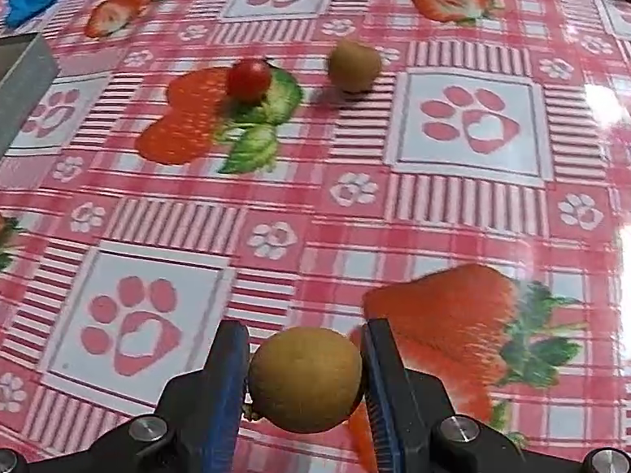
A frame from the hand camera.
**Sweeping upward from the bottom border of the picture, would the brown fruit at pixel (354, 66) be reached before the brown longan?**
no

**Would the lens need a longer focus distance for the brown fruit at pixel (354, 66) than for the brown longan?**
yes

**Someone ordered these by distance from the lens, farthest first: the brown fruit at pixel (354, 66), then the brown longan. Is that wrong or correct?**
correct

